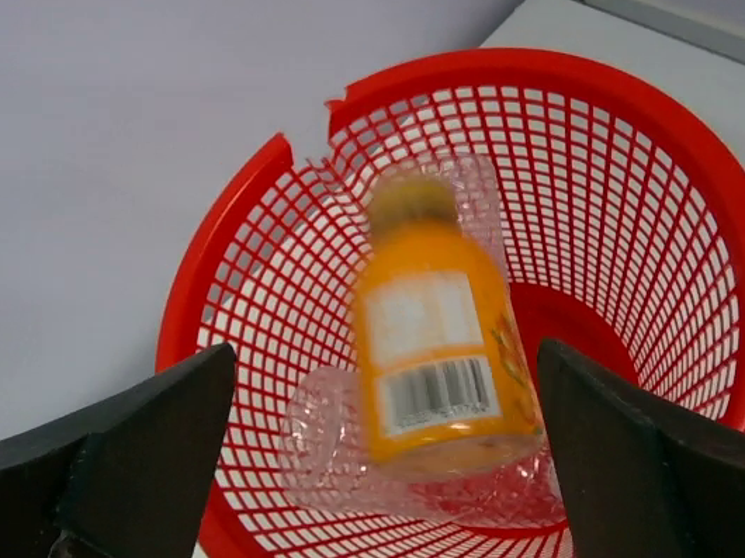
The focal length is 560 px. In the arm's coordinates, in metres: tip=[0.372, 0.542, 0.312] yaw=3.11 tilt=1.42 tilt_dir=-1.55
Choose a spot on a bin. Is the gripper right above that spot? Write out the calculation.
Bin: pixel (740, 221)
Spot straight below the gripper: (438, 409)
Gap right in the image ≈ 0.109 m
Gap up in the image ≈ 0.053 m
Image right, in the arm's axes = (cos(yaw), sin(yaw)) = (cos(3.11), sin(3.11)) = (-1.000, 0.032)
Image up, in the arm's axes = (-sin(yaw), cos(yaw)) = (-0.032, -1.000)
Move = gap right × image right + gap up × image up = 0.109 × (-1.000, 0.032) + 0.053 × (-0.032, -1.000) = (-0.111, -0.050) m
New position = tip + move = (0.372, 0.542) + (-0.111, -0.050) = (0.261, 0.492) m
Distance to move = √((-0.111)² + (-0.050)²) = 0.122 m
Lined up (within 0.02 m)? 0.122 ≥ 0.02, so no
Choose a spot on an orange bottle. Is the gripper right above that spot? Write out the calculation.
Orange bottle: pixel (437, 347)
Spot straight below the gripper: (438, 409)
Gap right in the image ≈ 0.001 m
Gap up in the image ≈ 0.022 m
Image right, in the arm's axes = (cos(yaw), sin(yaw)) = (cos(3.11), sin(3.11)) = (-1.000, 0.032)
Image up, in the arm's axes = (-sin(yaw), cos(yaw)) = (-0.032, -1.000)
Move = gap right × image right + gap up × image up = 0.001 × (-1.000, 0.032) + 0.022 × (-0.032, -1.000) = (-0.002, -0.022) m
New position = tip + move = (0.372, 0.542) + (-0.002, -0.022) = (0.370, 0.520) m
Distance to move = √((-0.002)² + (-0.022)²) = 0.022 m
Lined up (within 0.02 m)? 0.022 ≥ 0.02, so no
